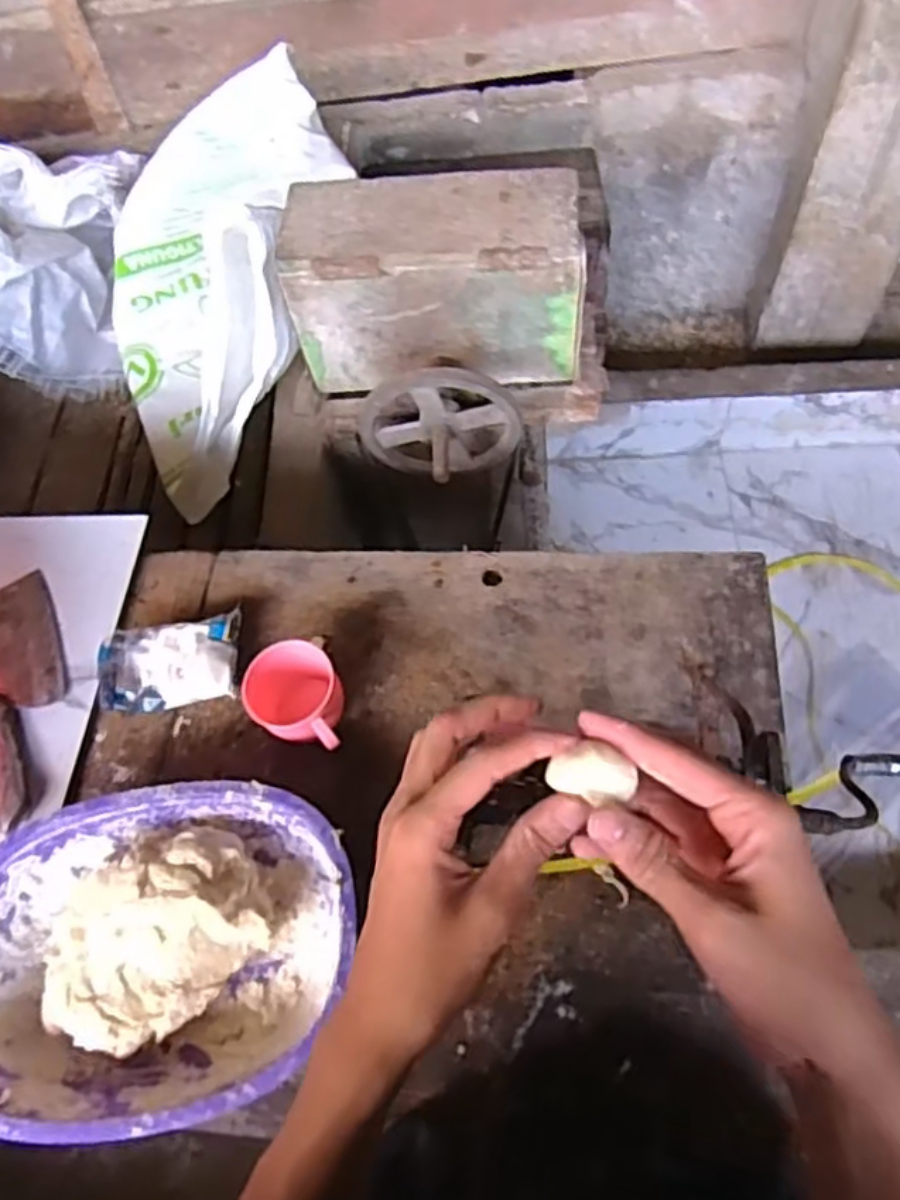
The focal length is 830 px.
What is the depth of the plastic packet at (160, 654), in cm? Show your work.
Endpoints: (98, 680), (238, 653)
Real size ≈ 12.9 cm
Size in pixels = √((238 - 98)² + (680 - 653)²) = 143 px
Depth = focal length × real size / size in pixels = 830 × 12.9 / 143 = 74.9 cm
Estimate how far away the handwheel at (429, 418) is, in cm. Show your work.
Endpoints: (357, 424), (523, 424)
Real size ≈ 20.6 cm
Size in pixels = 523 - 357 = 166 px
Depth = focal length × real size / size in pixels = 830 × 20.6 / 166 = 103.0 cm
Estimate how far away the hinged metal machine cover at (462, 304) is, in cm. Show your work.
Endpoints: (275, 270), (588, 270)
Real size ≈ 39.7 cm
Size in pixels = 588 - 275 = 313 px
Depth = focal length × real size / size in pixels = 830 × 39.7 / 313 = 105.3 cm
